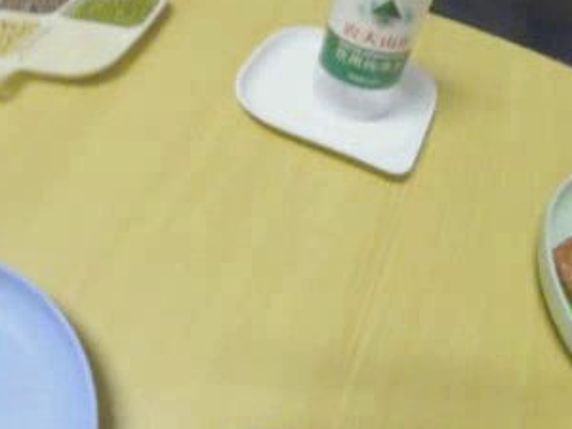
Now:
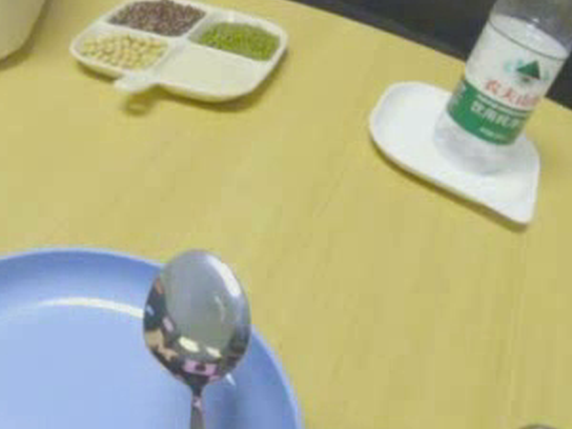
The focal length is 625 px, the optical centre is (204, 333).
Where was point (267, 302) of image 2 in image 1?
[102, 283]
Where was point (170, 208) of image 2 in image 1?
[25, 194]
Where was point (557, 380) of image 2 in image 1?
[421, 348]
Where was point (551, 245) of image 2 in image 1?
[439, 194]
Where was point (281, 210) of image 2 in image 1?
[128, 186]
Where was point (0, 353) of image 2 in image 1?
out of view
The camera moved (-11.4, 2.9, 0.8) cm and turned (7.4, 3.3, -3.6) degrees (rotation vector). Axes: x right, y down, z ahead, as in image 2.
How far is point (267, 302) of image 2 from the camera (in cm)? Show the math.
In image 1: (102, 283)
Lens distortion: too large to triangulate
Depth ≈ 34.8 cm
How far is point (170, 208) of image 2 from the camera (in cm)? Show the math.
In image 1: (25, 194)
Lens distortion: too large to triangulate
Depth ≈ 37.8 cm
